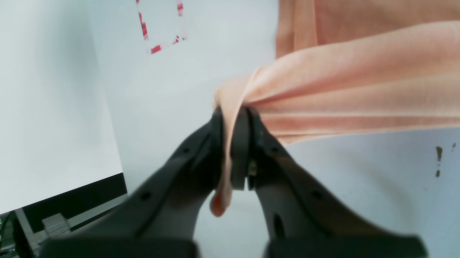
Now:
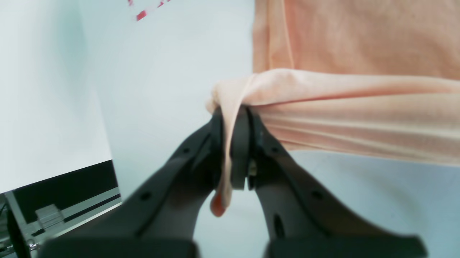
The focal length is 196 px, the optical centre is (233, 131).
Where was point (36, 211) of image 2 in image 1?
[43, 220]
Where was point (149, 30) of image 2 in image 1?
[162, 55]
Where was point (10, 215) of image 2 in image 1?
[16, 224]
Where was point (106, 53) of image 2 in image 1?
[119, 73]
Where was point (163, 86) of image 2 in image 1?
[176, 108]
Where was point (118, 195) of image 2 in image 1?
hidden
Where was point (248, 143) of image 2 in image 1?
on the gripper
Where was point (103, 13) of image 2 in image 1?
[116, 35]
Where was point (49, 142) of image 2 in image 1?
[60, 157]
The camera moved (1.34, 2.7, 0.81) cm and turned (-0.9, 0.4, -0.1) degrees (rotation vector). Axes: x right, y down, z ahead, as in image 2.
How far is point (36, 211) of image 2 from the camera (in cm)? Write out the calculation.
In image 1: (43, 220)
Lens distortion: too large to triangulate
Depth: about 72.8 cm
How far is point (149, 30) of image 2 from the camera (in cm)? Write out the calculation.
In image 1: (162, 55)
Lens distortion: small
Without the rotation = (162, 55) rotated by (0.9, -0.4, 0.1) degrees = (160, 51)
Parallax in y = 51 - 30 = 21 px
Pixels from centre = 51 - 131 = -80 px
Depth = (focal length * move down - pixels from centre * move ahead) / parallax = (196 * 2.7 - (-80) * 0.81) / 21 = (529.2 - (-64.8)) / 21 = 594 / 21 = 28.3 cm
